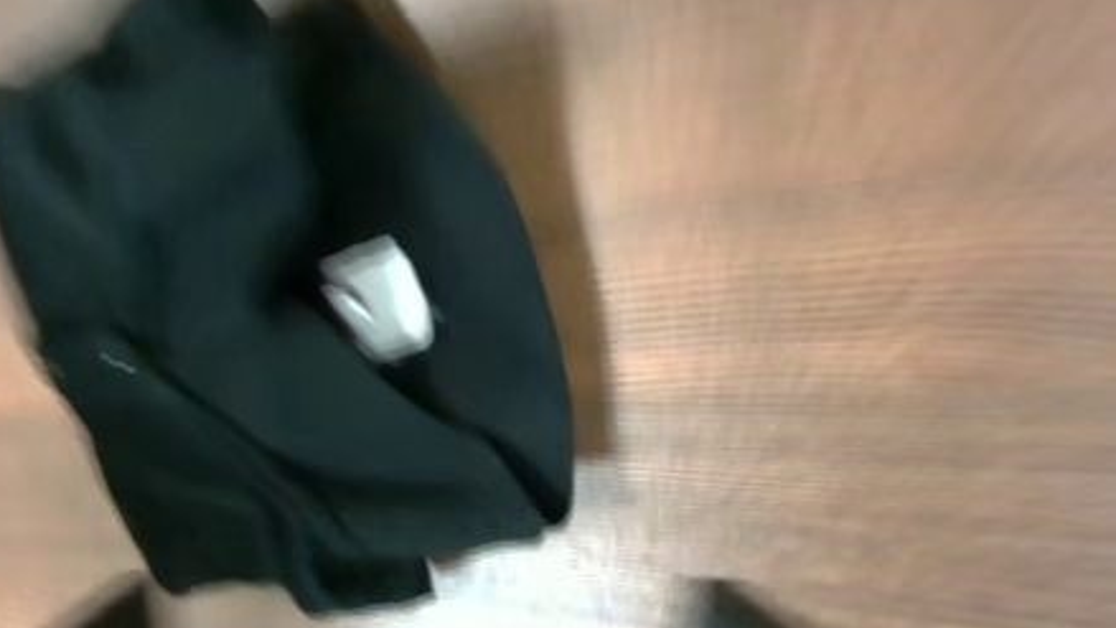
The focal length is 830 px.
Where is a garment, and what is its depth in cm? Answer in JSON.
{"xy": [237, 146], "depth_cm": 24.7}
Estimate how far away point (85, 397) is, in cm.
29.5
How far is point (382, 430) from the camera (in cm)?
26.2
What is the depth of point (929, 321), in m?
0.209
